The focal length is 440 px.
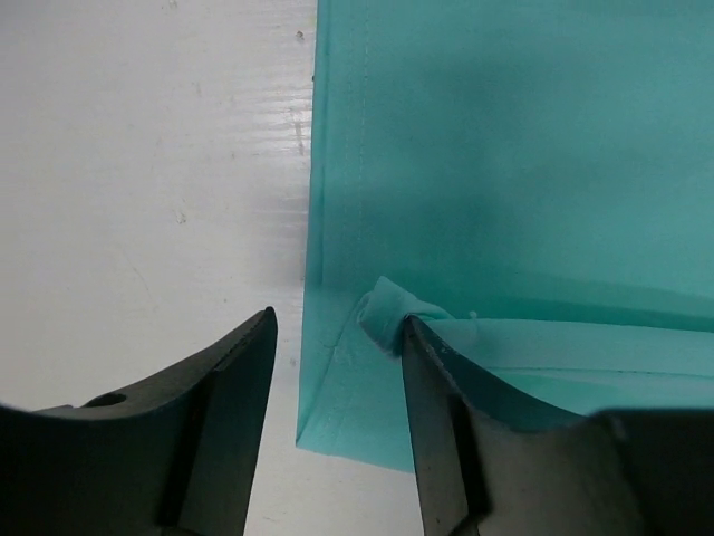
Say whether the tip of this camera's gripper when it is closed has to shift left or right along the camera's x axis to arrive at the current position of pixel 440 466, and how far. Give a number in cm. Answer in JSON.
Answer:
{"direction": "right", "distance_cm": 2.2}

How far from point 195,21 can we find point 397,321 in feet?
0.441

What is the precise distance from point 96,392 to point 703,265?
0.921 ft

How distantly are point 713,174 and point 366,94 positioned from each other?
5.18 inches

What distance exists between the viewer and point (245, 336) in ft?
0.382

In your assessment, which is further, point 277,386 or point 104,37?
point 277,386

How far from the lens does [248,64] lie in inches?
6.42

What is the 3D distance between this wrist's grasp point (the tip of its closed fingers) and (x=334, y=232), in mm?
46

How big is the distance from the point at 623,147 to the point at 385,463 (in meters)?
0.173

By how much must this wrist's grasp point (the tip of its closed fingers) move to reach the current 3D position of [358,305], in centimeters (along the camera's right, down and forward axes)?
(0.7, -0.3, 3.7)

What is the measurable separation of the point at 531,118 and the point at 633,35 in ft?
0.135

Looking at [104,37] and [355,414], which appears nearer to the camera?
[104,37]

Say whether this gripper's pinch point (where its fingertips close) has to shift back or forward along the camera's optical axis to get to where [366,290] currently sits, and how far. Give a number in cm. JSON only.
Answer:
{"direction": "forward", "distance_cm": 3.7}

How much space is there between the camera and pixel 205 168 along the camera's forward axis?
0.177 metres

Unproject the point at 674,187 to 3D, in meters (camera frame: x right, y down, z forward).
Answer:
(0.120, -0.031, 0.162)

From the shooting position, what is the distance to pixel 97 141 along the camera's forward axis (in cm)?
17.8

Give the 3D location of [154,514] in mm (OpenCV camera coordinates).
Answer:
(-31, 38, 67)

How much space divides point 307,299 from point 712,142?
16.5 centimetres

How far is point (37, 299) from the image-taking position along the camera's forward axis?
206 millimetres

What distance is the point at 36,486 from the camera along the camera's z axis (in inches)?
1.73

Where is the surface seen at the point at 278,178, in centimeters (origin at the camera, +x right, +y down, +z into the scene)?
(-3.1, -3.7, 17.6)

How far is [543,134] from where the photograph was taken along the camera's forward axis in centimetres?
16.0

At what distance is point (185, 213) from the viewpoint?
184mm

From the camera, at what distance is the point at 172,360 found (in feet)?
0.686

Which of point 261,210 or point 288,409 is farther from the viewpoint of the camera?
point 288,409
